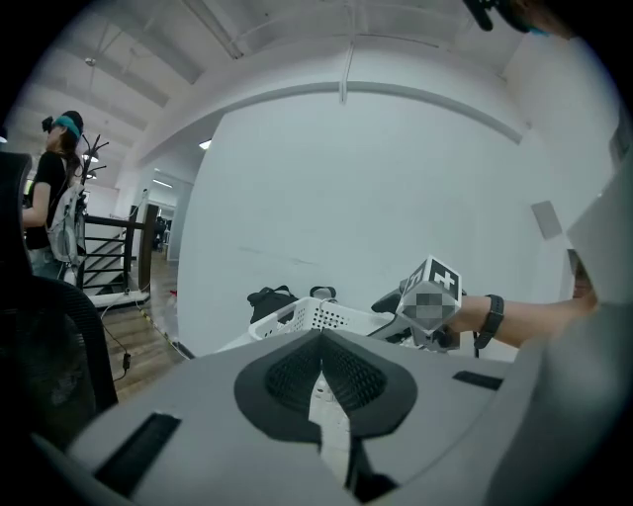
The spot at (320, 265) is less than 40 centimetres from camera, true? (yes/no)
no

What distance separates the spot at (286, 124) from the camera?
approximately 71 centimetres

From this vantage point, how far off is the spot at (404, 243)?
approximately 57 centimetres

I want to know how far the spot at (349, 209) is from the camera.
approximately 62 centimetres

